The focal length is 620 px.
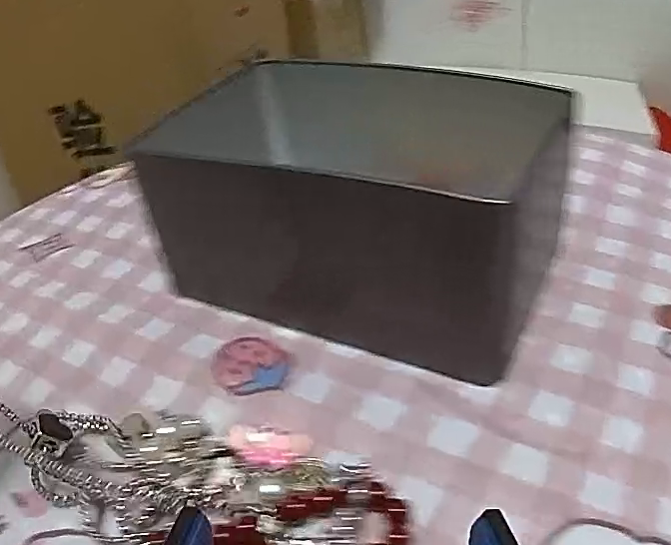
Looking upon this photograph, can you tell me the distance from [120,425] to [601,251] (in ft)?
0.643

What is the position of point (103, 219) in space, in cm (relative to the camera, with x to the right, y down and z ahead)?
(-12.0, -3.1, 30.7)

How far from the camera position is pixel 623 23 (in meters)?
1.161

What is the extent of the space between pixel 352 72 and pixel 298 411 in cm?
14.3

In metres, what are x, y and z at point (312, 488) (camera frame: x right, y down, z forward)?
(-0.007, 0.059, 0.164)

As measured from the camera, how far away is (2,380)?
0.714 feet

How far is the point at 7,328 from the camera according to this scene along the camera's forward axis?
0.244m

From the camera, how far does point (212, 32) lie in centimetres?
80.0

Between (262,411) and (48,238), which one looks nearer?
(262,411)

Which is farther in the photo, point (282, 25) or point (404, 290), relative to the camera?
point (282, 25)

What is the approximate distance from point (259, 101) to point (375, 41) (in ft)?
3.952

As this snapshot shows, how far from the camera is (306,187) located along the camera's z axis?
0.177 meters

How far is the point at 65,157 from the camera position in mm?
924

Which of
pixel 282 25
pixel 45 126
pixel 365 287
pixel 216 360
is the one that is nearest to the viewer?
pixel 365 287

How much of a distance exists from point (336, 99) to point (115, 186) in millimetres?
147

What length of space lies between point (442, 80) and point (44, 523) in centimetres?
21.1

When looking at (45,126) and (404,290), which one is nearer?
(404,290)

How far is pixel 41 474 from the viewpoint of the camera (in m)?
0.177

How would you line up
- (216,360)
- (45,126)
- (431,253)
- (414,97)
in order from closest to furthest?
1. (431,253)
2. (216,360)
3. (414,97)
4. (45,126)

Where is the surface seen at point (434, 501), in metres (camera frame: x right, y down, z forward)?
(0.027, 0.061, 0.157)

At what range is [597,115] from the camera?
1.079 meters

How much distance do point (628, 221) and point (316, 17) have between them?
3.104 ft

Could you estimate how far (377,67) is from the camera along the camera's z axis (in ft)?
0.800
